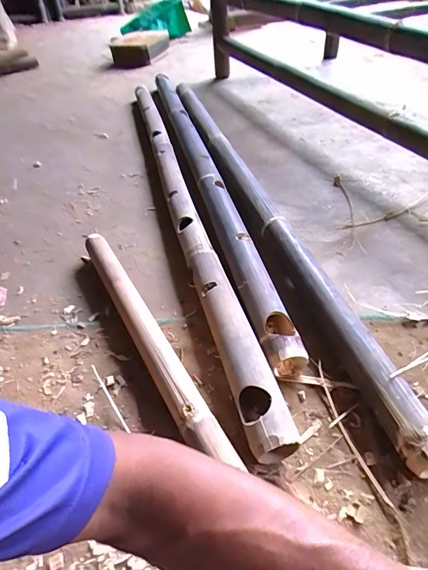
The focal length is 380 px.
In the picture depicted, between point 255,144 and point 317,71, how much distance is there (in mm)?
861

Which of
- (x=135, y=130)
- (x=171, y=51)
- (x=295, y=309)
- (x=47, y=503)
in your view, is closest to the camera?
(x=47, y=503)

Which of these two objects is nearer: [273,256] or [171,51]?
[273,256]

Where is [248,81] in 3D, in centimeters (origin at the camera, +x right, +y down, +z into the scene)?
(15.1, -89.6, 169.5)

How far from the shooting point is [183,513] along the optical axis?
24.2 centimetres

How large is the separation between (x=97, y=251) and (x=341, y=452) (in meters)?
0.621

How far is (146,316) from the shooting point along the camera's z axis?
71.1cm

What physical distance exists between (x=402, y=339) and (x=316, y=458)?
276 millimetres

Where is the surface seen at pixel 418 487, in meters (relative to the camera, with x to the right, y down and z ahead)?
(0.273, 0.270, 0.513)

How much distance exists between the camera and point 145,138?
130.3 centimetres

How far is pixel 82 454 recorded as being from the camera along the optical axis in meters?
0.224

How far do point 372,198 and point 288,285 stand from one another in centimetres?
38.9

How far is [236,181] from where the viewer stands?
1.023 metres

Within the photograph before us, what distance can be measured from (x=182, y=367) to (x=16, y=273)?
50.5 centimetres

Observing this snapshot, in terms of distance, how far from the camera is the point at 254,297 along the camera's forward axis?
27.38 inches

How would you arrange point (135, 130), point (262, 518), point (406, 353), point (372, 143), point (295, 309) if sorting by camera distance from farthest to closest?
point (135, 130) > point (372, 143) > point (295, 309) > point (406, 353) > point (262, 518)

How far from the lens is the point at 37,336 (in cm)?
75.0

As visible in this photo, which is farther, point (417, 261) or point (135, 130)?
point (135, 130)

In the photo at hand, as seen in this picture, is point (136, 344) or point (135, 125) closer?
point (136, 344)

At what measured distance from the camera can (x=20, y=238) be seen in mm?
958

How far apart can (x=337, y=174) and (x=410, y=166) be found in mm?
217

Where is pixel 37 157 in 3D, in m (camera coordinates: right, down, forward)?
(-0.602, -0.434, 1.311)

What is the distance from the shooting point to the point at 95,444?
23.8cm
